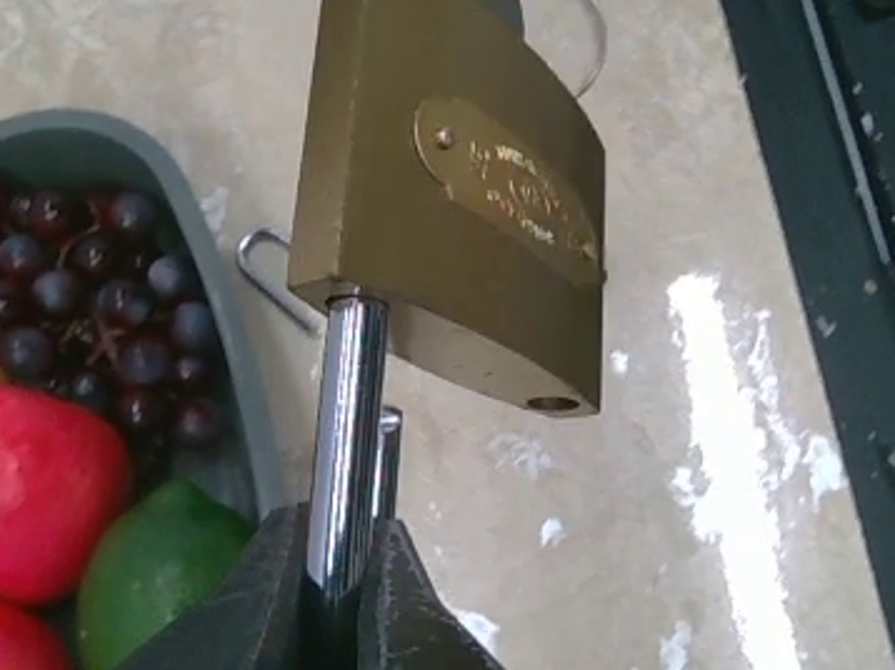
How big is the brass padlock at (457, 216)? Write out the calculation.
True size ≈ 5.5 cm
Edges: (438, 374), (485, 5)
Size in the image = √((485 - 438)² + (374 - 5)²) = 372 px
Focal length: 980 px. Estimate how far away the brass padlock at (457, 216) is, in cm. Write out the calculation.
Depth = focal length × true size / size in the image = 980 × 5.5 / 372 = 14.5 cm
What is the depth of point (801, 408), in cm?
35.8
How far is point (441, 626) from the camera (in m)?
0.099
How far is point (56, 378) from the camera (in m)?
0.356
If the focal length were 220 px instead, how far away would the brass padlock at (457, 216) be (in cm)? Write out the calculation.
Depth = focal length × true size / size in the image = 220 × 5.5 / 372 = 3.3 cm
